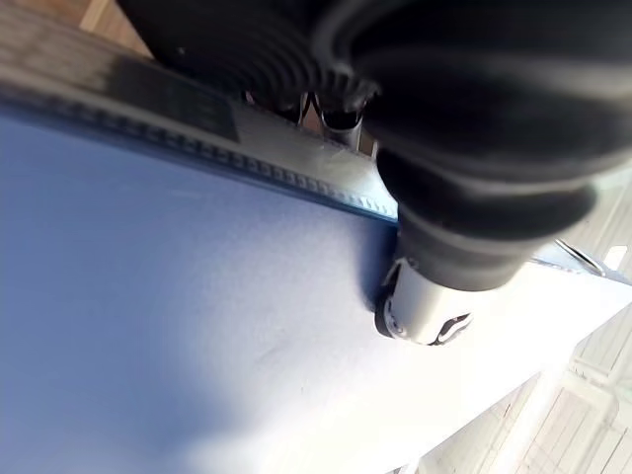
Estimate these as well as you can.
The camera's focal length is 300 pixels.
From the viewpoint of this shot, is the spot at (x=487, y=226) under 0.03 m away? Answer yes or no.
No

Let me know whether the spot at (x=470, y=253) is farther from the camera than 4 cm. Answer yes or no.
Yes

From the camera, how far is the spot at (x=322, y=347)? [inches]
4.3 in

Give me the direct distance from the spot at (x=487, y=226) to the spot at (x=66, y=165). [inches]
3.0 in

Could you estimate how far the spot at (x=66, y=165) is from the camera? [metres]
0.047 m

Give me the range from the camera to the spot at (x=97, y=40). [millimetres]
75 mm

